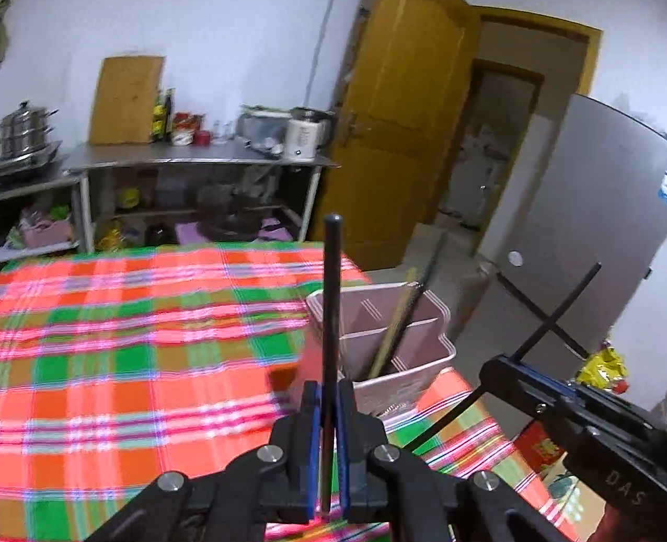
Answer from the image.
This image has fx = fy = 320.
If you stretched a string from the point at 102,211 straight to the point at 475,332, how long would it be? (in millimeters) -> 1712 millimeters.
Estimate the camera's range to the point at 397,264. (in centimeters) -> 229.9 centimeters.
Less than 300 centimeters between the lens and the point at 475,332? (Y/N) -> Y.
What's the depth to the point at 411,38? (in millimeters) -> 1314 millimeters.
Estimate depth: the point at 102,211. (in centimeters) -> 118.3 centimeters.
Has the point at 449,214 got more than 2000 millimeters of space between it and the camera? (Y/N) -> Y.
